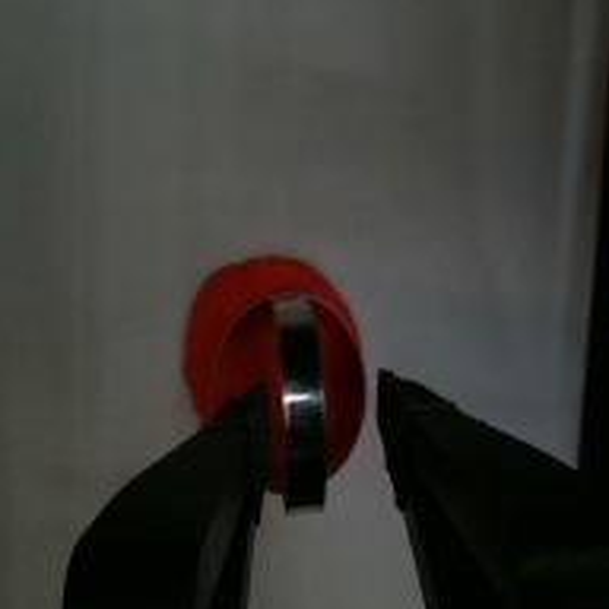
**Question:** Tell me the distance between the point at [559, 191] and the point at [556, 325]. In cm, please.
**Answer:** 5.3 cm

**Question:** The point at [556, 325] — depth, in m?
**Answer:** 0.269 m

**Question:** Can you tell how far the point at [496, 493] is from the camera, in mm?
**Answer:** 81 mm

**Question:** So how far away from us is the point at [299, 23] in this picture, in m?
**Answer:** 0.242 m

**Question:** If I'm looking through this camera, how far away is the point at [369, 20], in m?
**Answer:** 0.248 m

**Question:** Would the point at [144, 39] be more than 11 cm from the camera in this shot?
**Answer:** yes

